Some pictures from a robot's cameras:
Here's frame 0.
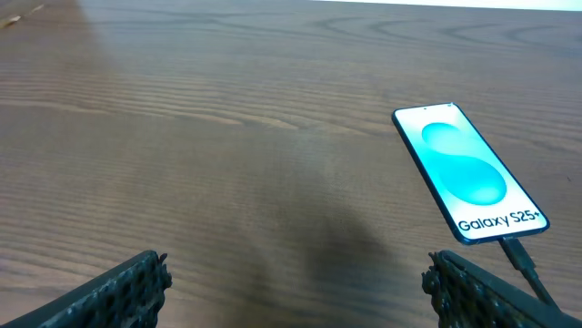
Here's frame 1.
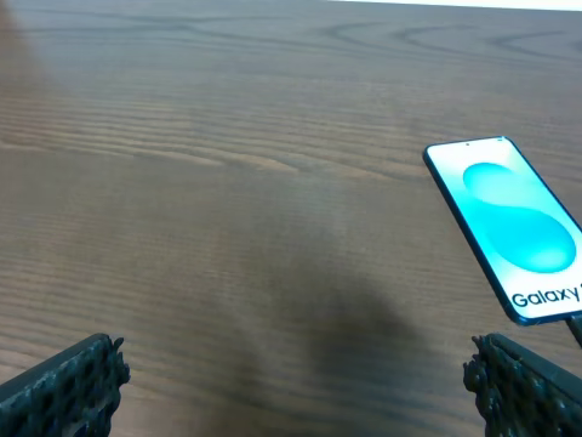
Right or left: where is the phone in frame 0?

right

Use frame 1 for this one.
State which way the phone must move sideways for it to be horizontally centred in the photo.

left

